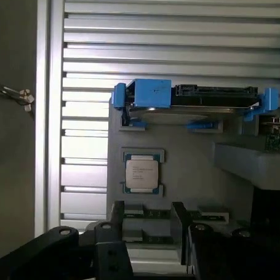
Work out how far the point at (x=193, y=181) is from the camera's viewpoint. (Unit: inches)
13.1
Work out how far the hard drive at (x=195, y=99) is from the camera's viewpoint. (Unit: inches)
7.1
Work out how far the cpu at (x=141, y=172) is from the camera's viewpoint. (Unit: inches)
12.4
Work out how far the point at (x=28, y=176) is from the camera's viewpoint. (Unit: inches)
44.8
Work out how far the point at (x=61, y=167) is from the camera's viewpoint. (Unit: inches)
13.2
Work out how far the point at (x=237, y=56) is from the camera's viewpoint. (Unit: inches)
13.2
